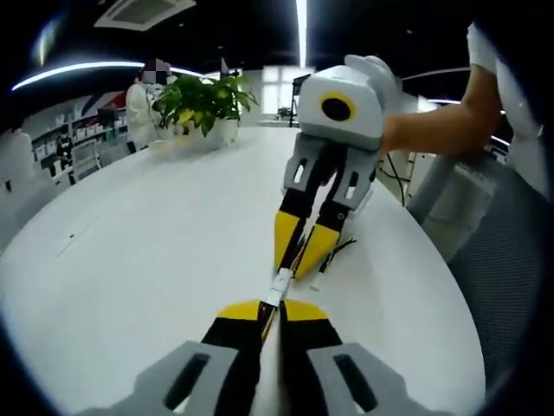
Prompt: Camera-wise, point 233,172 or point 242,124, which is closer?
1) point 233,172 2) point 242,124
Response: 1) point 233,172

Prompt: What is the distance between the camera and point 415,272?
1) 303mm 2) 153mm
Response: 2) 153mm

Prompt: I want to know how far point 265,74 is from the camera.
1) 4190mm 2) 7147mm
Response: 1) 4190mm

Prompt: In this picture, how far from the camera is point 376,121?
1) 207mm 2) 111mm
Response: 2) 111mm

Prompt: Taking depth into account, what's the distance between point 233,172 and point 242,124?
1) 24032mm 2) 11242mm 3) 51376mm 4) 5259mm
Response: 4) 5259mm

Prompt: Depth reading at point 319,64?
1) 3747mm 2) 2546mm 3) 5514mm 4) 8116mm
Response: 1) 3747mm

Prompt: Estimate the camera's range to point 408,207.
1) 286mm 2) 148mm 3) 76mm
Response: 1) 286mm

